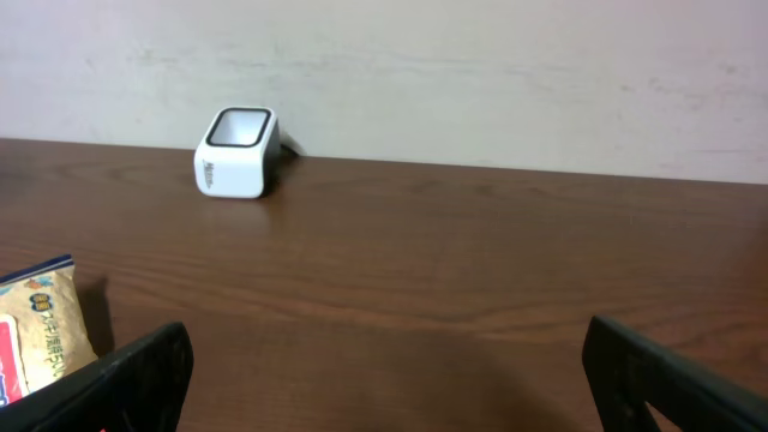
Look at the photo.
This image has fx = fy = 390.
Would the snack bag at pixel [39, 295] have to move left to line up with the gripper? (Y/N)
N
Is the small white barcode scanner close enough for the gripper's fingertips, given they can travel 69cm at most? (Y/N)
Y
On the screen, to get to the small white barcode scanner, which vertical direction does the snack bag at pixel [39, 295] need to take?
Up
